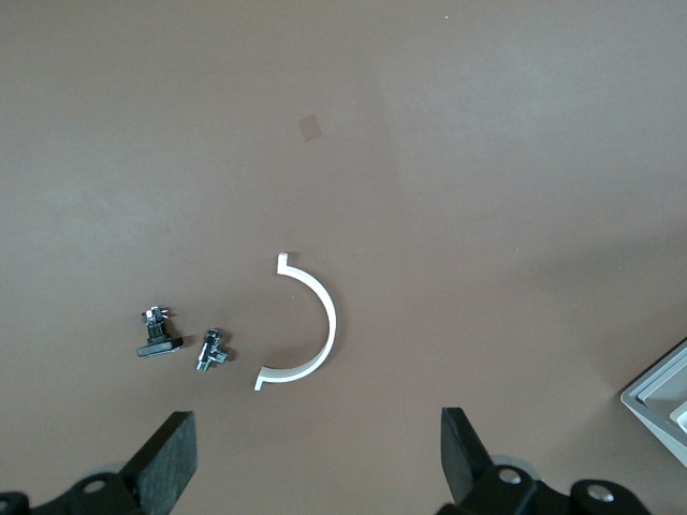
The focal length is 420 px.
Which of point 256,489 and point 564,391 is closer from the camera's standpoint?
point 564,391

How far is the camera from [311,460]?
60.6 cm

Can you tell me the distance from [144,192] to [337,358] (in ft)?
1.13

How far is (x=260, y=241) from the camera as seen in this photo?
1.829 feet

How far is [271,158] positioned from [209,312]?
227 millimetres

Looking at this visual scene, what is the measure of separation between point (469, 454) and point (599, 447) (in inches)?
24.15

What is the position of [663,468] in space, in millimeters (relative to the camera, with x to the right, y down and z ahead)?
(453, 295, 591)

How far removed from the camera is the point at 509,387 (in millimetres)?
579

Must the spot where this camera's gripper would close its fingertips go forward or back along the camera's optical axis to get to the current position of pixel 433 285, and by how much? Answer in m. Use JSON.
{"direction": "forward", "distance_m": 0.395}

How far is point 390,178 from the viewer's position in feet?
1.77

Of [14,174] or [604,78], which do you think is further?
[14,174]

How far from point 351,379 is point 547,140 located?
1.344 feet

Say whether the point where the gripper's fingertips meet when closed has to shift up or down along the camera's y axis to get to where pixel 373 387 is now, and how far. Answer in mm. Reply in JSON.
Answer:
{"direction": "down", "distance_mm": 115}

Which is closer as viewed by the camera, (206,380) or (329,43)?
(329,43)

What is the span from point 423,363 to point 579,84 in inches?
16.18

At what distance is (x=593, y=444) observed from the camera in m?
0.59

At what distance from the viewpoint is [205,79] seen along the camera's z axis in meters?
0.53

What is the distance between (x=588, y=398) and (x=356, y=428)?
329 mm

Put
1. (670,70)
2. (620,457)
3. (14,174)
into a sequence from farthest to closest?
(620,457)
(14,174)
(670,70)

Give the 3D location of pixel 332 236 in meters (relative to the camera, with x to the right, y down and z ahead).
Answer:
(-0.019, -0.034, 0.553)

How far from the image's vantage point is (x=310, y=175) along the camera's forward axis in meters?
0.54

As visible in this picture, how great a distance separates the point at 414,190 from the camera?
0.54m

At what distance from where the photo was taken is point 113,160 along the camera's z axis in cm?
54.6

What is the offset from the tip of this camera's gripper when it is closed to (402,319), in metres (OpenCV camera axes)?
(0.085, 0.016, 0.404)

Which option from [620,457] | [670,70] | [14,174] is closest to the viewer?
[670,70]

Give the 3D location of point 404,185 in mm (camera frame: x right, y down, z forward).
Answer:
(74, -100, 540)

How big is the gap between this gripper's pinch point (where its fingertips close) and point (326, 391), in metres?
0.44
